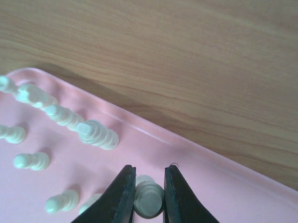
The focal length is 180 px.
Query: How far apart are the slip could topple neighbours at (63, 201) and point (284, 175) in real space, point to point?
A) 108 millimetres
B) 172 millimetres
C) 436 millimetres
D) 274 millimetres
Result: B) 172 millimetres
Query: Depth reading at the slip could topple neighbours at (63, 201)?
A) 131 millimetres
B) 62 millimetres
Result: A) 131 millimetres
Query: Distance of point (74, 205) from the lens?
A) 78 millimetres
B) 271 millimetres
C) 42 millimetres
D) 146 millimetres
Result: D) 146 millimetres
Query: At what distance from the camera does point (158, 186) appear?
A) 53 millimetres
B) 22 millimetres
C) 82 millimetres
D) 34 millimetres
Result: C) 82 millimetres
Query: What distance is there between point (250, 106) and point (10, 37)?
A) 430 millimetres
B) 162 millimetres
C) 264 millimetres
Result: C) 264 millimetres
